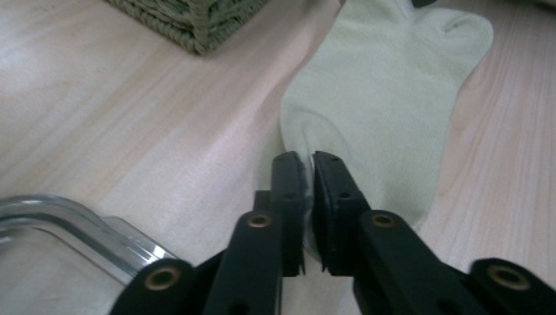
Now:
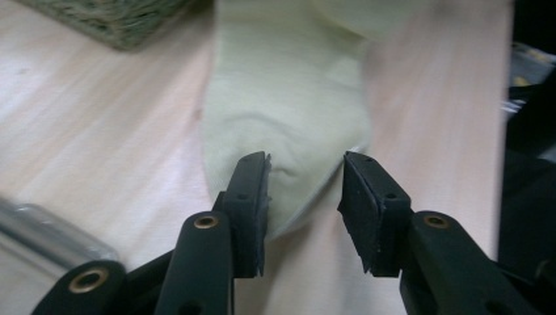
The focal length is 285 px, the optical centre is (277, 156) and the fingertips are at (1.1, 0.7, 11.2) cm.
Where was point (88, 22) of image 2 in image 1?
[168, 24]
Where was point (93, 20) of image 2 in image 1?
[175, 22]
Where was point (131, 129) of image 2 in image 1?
[210, 140]
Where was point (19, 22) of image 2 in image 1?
[95, 17]
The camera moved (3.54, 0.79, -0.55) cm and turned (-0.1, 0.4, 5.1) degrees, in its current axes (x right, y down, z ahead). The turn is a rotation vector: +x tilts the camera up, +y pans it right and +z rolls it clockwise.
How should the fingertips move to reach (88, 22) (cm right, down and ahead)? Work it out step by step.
Same point in image 1: (168, 24)
Lens distortion: small
With the camera's turn undone = (168, 24) rotated by (0.1, -0.4, -5.1) degrees = (154, 33)
Disparity in x = 154 - 88 = 66 px
Pixels from centre = 154 - 277 = -123 px
Depth = (focal length · move right - pixels from centre · move ahead) / disparity = (285 · 3.54 - (-123) · (-0.55)) / 66 = (1008.9 - 67.65) / 66 = 941.25 / 66 = 14.3 cm
Right of the camera = (x - centre x) · depth / focal length = (88 - 277) · 14.3 / 285 = -9.5 cm
Down from the camera = (y - centre y) · depth / focal length = (22 - 156) · 14.3 / 285 = -6.7 cm
From the fingertips = (right, down, depth) - fingertips = (-9.5, -6.7, 14.3) - (1.1, 0.7, 11.2) = (-10.6, -7.4, 3.1) cm
Between the fingers? no
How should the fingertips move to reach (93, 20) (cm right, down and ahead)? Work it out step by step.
Same point in image 1: (175, 22)
Lens distortion: small
With the camera's turn undone = (175, 22) rotated by (0.1, -0.4, -5.1) degrees = (161, 31)
Disparity in x = 161 - 93 = 68 px
Pixels from centre = 161 - 277 = -116 px
Depth = (focal length · move right - pixels from centre · move ahead) / disparity = (285 · 3.54 - (-116) · (-0.55)) / 68 = (1008.9 - 63.8) / 68 = 945.1 / 68 = 13.9 cm
Right of the camera = (x - centre x) · depth / focal length = (93 - 277) · 13.9 / 285 = -9.0 cm
Down from the camera = (y - centre y) · depth / focal length = (20 - 156) · 13.9 / 285 = -6.6 cm
From the fingertips = (right, down, depth) - fingertips = (-9.0, -6.6, 13.9) - (1.1, 0.7, 11.2) = (-10.1, -7.3, 2.7) cm
Between the fingers? no
